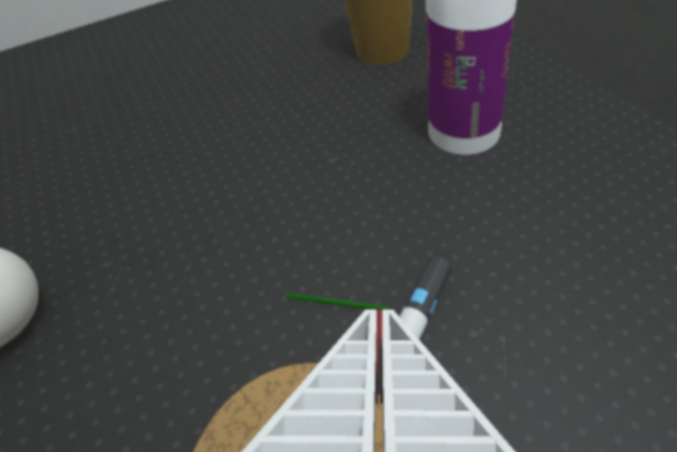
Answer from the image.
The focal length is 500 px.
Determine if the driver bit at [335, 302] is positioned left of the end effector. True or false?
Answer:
true
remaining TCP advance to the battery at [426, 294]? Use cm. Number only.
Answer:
12.0
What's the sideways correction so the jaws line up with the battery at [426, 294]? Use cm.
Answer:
2.5 to the right
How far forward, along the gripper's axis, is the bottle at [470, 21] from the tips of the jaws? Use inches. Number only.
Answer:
5.9
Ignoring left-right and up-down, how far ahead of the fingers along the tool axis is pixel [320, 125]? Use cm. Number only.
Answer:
25.9
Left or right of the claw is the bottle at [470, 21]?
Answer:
right
